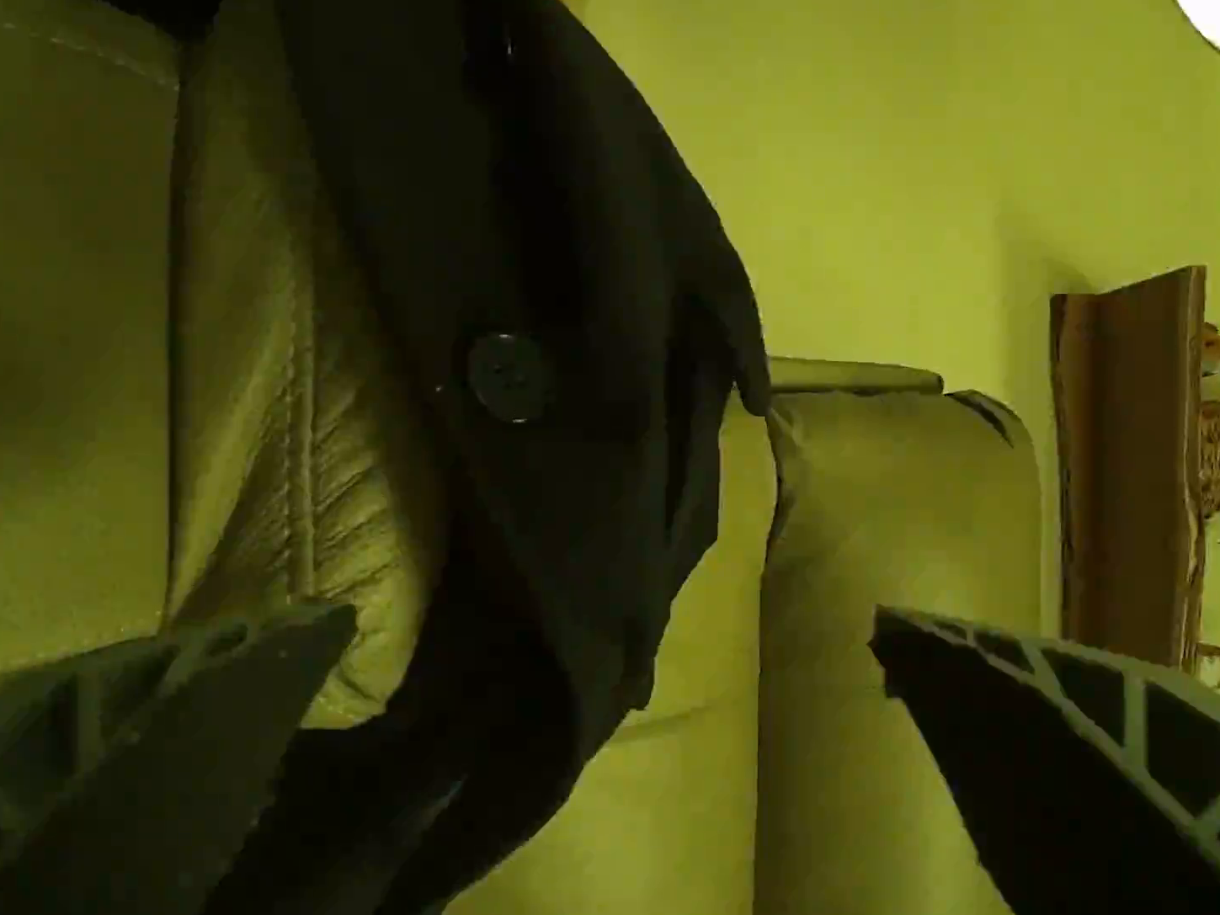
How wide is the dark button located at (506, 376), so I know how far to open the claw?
2.0cm
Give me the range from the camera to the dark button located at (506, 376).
17.6cm
